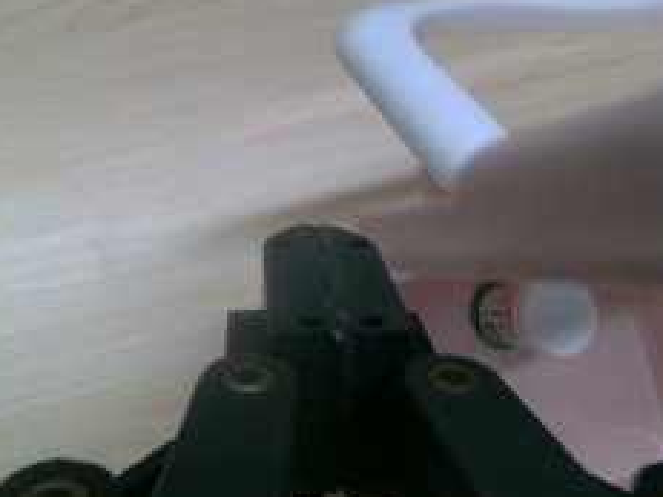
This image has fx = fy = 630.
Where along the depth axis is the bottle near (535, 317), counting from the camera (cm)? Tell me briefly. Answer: It's about 32 centimeters away.
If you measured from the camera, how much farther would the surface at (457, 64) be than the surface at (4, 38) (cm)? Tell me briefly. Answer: It's 7 centimeters farther away.
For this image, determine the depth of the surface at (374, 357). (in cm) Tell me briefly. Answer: Approximately 8 centimeters.
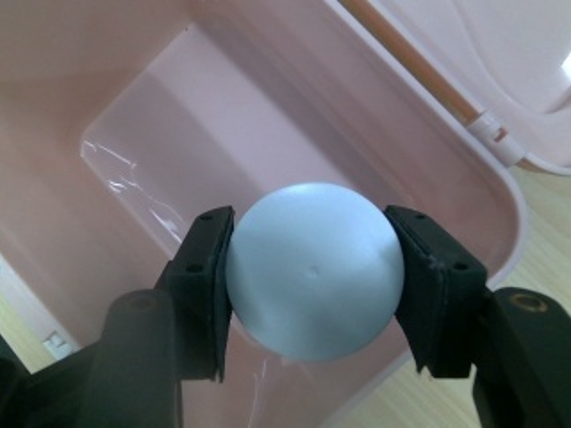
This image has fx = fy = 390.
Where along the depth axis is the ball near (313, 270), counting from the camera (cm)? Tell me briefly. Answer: It's about 8 centimeters away.
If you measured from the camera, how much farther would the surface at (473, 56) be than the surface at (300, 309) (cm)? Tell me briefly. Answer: It's 17 centimeters farther away.
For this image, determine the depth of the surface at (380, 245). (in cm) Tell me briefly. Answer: Approximately 9 centimeters.
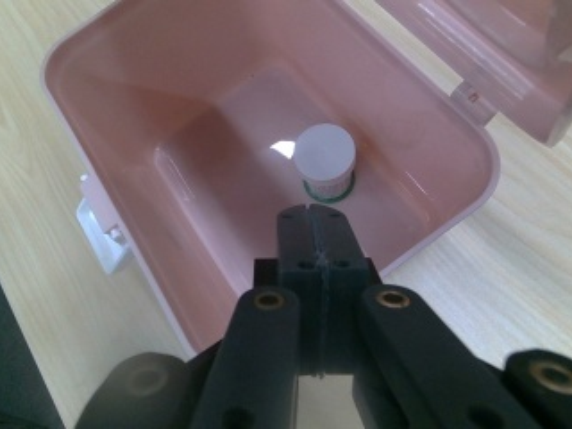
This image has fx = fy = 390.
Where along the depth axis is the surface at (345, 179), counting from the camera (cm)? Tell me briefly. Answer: It's about 27 centimeters away.
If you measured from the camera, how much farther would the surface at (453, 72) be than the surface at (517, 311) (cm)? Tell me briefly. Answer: It's 5 centimeters farther away.
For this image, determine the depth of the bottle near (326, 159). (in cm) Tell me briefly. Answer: Approximately 25 centimeters.
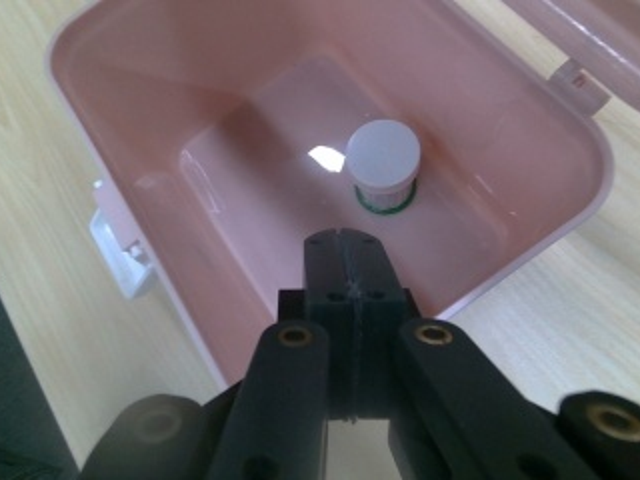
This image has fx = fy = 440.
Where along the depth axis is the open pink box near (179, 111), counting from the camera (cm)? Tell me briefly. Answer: It's about 29 centimeters away.
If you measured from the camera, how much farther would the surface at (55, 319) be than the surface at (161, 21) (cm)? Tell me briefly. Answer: It's 8 centimeters farther away.
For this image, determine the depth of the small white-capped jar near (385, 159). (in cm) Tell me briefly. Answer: Approximately 24 centimeters.
